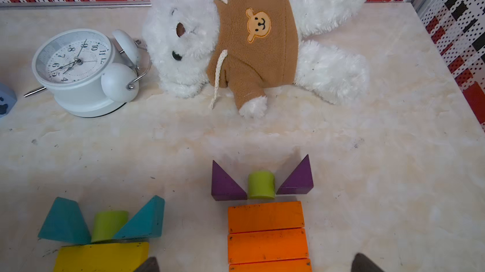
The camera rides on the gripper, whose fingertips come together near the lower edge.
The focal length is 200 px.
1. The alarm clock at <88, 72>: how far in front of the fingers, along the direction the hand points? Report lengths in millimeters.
222 millimeters
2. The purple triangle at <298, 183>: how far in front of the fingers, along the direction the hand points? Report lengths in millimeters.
133 millimeters
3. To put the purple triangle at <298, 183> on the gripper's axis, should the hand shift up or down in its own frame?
Down
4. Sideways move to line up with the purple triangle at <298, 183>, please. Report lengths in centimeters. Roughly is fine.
Right: 6 centimeters
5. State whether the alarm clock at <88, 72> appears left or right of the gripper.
Left
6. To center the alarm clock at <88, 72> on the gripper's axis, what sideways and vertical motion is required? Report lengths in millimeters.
Left: 223 millimeters and up: 69 millimeters
